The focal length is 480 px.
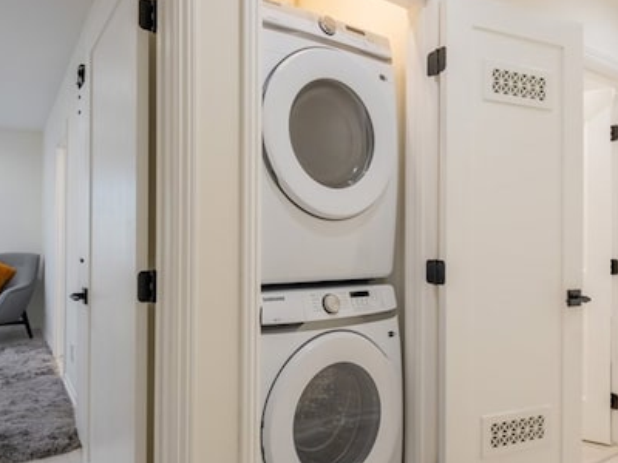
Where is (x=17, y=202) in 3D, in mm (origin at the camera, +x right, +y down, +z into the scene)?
(-3406, -332, 5630)

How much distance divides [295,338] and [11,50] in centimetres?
302

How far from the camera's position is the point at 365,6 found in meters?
2.15

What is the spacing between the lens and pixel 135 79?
4.42 feet

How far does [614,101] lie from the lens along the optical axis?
105 inches

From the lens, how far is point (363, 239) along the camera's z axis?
1713 millimetres

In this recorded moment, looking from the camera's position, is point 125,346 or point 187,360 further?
point 125,346

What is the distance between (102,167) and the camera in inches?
67.7

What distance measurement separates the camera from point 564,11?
87.5 inches

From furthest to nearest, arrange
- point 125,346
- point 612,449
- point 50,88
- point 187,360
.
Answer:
point 50,88 → point 612,449 → point 125,346 → point 187,360

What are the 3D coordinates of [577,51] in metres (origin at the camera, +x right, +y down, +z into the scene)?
(1.11, -0.75, 1.98)

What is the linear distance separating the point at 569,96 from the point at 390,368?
1317mm

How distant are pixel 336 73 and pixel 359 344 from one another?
3.06 ft

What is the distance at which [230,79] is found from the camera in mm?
1250

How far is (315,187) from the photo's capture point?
5.16 feet

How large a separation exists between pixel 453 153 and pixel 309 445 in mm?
1126

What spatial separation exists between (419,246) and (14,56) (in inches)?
124

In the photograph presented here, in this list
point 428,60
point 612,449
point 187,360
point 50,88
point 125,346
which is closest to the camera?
point 187,360

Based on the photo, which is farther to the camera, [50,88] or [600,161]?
[50,88]

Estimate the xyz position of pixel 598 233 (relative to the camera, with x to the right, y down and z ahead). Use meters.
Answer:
(1.66, 0.01, 2.72)

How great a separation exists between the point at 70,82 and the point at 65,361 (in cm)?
206

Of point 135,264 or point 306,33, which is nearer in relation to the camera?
point 135,264

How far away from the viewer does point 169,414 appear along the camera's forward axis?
1.20 meters
